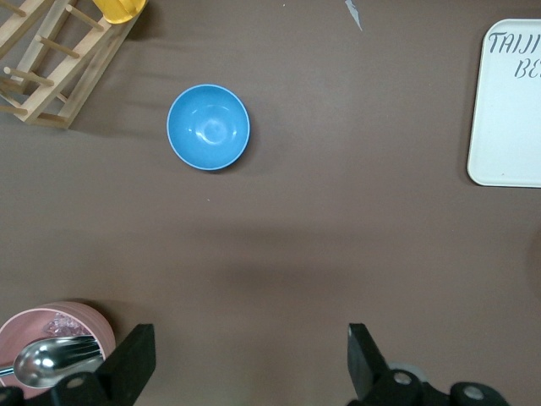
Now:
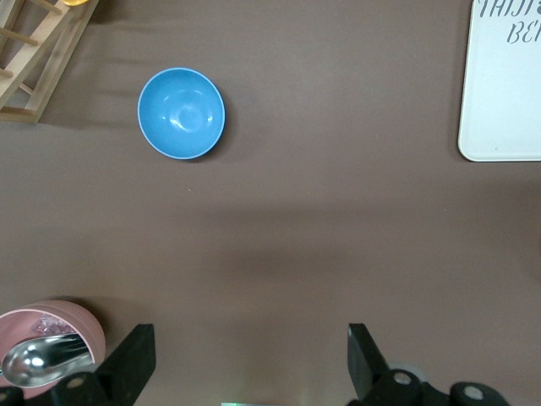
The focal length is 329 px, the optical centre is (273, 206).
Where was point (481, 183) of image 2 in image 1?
[488, 207]
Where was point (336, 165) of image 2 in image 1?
[350, 182]
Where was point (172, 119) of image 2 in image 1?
[197, 132]
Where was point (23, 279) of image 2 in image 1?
[39, 279]
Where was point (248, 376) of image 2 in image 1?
[255, 387]
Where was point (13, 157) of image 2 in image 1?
[42, 160]
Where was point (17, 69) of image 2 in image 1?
[58, 79]
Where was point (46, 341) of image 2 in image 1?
[57, 342]
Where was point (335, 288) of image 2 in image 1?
[344, 302]
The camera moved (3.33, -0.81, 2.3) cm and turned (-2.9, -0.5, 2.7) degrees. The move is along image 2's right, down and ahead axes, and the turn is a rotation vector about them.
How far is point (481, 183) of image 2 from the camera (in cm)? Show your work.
Match in image 1: (488, 207)
Lens distortion: small
Without the rotation = (488, 207) rotated by (2.9, 0.5, -2.7) degrees = (492, 180)
Parallax in x = 492 − 481 = 11 px
Pixels from centre = 492 − 273 = 219 px
Depth = (focal length × move right − pixels from centre × move ahead) ÷ parallax = (329 × 3.33 − 219 × 2.3) ÷ 11 = (1095.57 − 503.7) ÷ 11 = 591.87 ÷ 11 = 53.8 cm
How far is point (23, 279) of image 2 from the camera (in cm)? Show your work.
Match in image 1: (39, 279)
Lens distortion: small
Without the rotation = (39, 279) rotated by (2.9, 0.5, -2.7) degrees = (49, 272)
Parallax in x = 49 − 23 = 26 px
Pixels from centre = 49 − 273 = -224 px
Depth = (focal length × move right − pixels from centre × move ahead) ÷ parallax = (329 × 3.33 − (-224) × 2.3) ÷ 26 = (1095.57 − (-515.2)) ÷ 26 = 1610.77 ÷ 26 = 62.0 cm
